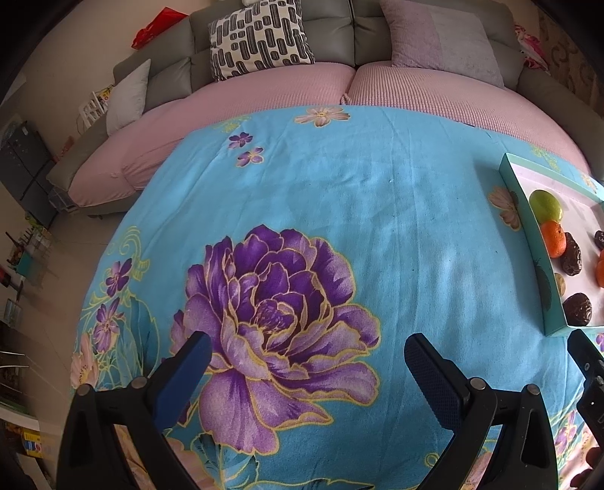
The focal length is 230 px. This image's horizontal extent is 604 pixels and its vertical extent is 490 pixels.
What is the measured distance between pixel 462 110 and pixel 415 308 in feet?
1.455

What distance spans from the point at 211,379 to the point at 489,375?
0.699 feet

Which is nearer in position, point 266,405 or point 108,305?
point 266,405

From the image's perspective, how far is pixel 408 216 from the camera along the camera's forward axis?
0.200 meters

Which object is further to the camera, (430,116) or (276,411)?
(430,116)

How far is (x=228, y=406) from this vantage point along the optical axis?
0.140m

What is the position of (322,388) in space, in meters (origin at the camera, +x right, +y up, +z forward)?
(0.011, -0.083, 0.142)

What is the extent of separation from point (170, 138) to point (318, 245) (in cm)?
60.4

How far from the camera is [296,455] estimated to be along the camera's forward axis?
11.9 centimetres

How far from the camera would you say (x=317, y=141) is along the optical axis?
27.9 centimetres

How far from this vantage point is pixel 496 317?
137 mm

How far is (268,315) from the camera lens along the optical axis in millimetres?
174

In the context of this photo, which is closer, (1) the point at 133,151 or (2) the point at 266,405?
(2) the point at 266,405

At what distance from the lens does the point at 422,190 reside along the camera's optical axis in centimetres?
21.4

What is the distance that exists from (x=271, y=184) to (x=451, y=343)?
0.237 meters

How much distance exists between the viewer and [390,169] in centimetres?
23.6

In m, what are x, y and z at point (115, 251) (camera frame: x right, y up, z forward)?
(-0.264, 0.020, 0.239)
